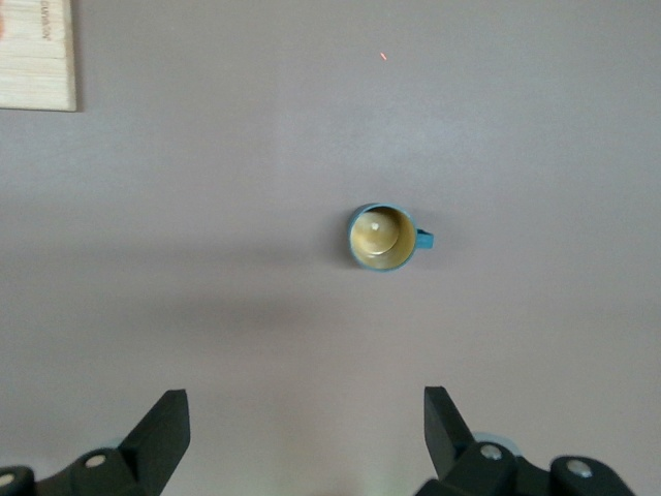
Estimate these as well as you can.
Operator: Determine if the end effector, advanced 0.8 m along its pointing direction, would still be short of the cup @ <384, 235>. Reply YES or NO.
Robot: NO
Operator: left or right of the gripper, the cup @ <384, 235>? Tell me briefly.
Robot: Compared with the jaws, the cup @ <384, 235> is off to the right.
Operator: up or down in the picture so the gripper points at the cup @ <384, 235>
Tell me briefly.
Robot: To point right at the cup @ <384, 235>, the image-frame shift for the gripper is up.
